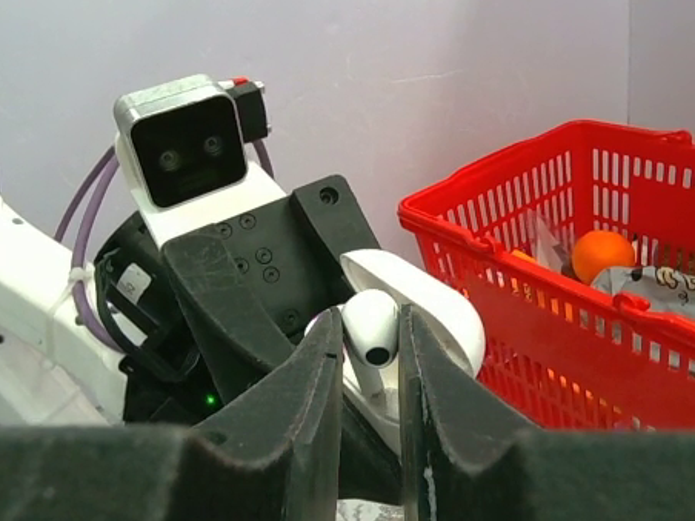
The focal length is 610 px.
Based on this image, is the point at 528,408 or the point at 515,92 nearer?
the point at 528,408

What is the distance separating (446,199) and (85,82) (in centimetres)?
42.3

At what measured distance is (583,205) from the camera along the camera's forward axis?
2.630 ft

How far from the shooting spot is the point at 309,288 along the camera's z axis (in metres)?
0.237

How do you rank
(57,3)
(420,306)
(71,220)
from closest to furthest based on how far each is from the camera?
1. (420,306)
2. (57,3)
3. (71,220)

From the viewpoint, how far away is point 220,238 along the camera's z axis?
0.222 metres

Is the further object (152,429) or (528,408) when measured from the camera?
(528,408)

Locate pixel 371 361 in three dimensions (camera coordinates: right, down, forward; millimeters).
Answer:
(6, 23, 140)

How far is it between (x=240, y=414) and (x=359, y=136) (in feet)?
2.406

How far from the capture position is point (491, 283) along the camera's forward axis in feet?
1.910

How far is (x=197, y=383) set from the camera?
1.089ft

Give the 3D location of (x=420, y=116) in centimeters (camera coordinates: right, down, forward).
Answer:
(9.9, -19.5, 80.6)

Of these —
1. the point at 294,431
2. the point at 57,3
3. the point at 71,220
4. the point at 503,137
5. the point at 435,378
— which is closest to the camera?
the point at 294,431

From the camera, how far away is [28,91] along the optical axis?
664 millimetres

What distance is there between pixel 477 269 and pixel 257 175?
37.4 centimetres

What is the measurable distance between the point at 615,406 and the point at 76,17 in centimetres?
66.5

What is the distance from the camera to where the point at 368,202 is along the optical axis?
2.750 ft

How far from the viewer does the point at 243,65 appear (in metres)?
0.716

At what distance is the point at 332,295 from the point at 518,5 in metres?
0.690

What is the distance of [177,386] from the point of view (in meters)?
0.333

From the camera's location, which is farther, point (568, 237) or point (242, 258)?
point (568, 237)

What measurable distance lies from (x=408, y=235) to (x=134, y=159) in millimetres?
670

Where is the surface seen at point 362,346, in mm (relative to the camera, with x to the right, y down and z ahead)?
(3, 19, 137)
